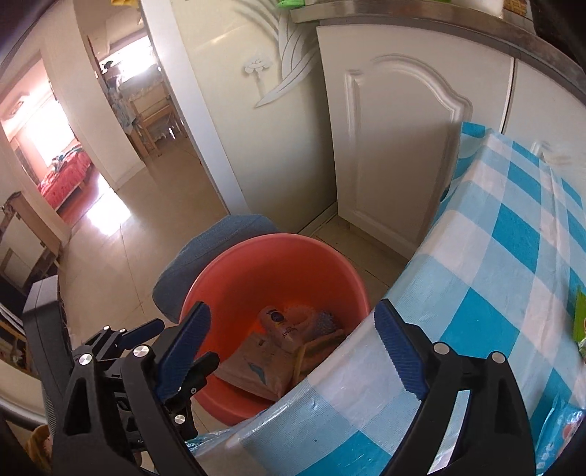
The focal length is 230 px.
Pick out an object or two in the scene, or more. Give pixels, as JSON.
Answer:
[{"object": "green snack wrapper", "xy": [581, 322]}]

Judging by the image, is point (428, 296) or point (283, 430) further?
point (428, 296)

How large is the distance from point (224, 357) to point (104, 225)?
1.870 m

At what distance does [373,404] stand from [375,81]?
489 mm

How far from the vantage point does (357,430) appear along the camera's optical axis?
8.3cm

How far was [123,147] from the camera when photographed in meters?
1.569

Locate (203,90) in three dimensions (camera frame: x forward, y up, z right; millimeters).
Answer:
(347, 302, -182)

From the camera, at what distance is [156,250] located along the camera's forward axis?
1.055 metres

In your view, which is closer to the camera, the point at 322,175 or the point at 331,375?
the point at 331,375

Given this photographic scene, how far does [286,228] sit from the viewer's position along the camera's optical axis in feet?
2.597

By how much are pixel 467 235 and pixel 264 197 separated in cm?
56.7

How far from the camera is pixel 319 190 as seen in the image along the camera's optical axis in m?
0.793

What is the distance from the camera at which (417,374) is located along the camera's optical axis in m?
0.063

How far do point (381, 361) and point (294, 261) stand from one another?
0.202m

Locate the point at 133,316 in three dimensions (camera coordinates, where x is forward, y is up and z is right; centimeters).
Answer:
(82.5, -35.2, -76.0)

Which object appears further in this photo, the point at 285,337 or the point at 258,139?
the point at 258,139

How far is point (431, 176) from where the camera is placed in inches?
15.80

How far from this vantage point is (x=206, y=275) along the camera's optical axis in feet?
0.846
